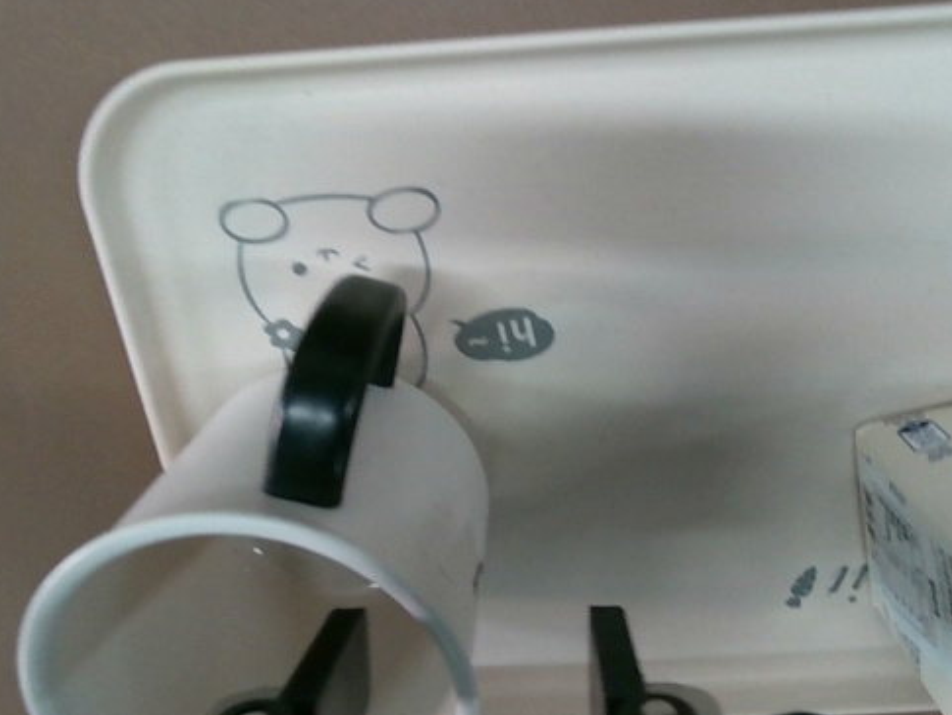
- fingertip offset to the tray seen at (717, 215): Right 0.062 m / up 0.097 m / forward 0.050 m.
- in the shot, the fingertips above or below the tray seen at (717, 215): Below.
